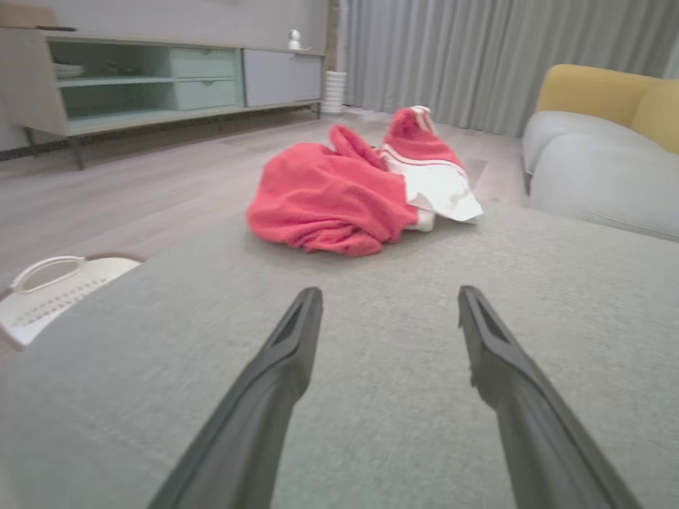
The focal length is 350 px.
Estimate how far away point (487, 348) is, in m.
0.081
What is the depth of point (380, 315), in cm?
24.7
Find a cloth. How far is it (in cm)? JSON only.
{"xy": [329, 206], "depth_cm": 29.8}
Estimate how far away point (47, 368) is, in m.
0.208
